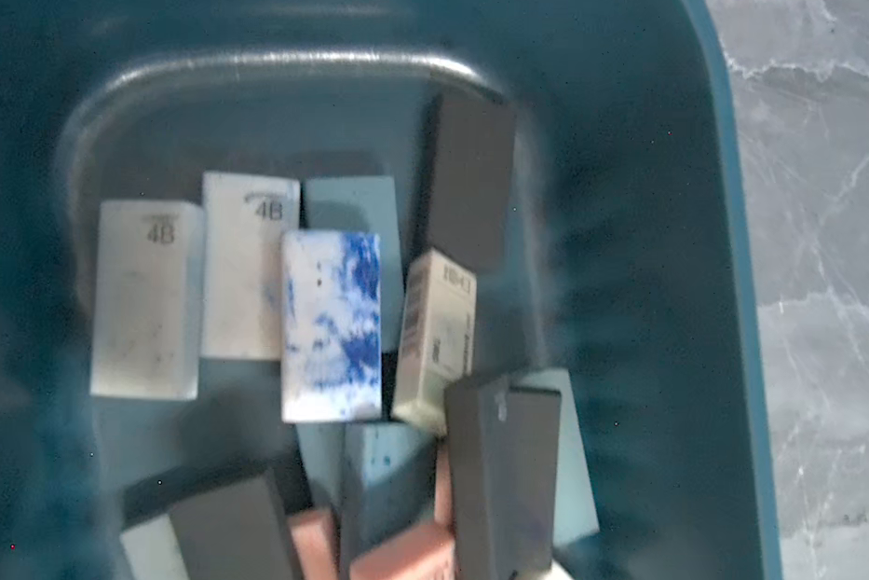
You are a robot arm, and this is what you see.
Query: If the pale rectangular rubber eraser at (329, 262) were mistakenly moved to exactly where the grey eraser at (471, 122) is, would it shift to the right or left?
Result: right
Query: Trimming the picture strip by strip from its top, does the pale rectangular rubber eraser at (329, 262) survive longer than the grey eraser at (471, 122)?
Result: yes
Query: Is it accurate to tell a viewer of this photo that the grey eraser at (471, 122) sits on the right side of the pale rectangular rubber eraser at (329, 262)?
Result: yes
